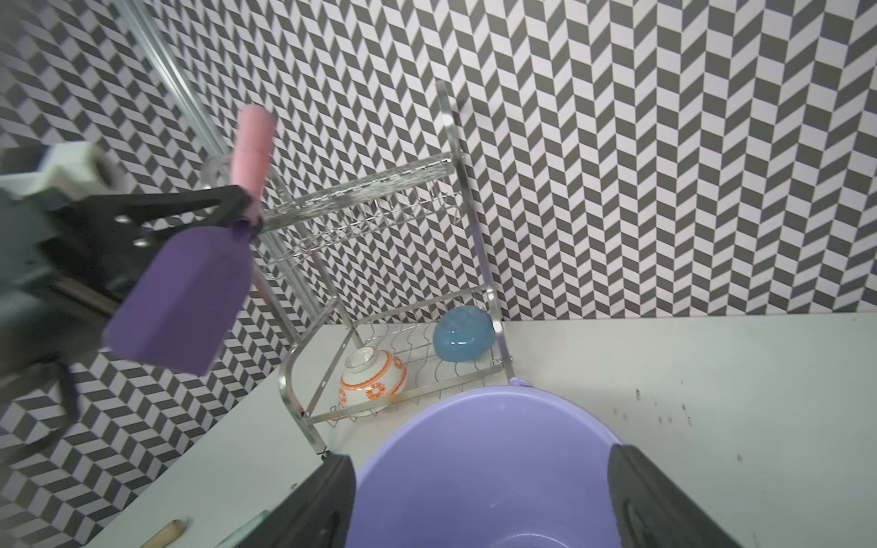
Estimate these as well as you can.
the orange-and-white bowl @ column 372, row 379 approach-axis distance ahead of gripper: 287 millimeters.
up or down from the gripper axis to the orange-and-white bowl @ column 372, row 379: Down.
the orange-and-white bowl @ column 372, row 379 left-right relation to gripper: Left.
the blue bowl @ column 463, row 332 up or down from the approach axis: Down.
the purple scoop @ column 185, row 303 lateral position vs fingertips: Left: 163 millimeters.
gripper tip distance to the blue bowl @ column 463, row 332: 403 millimeters.
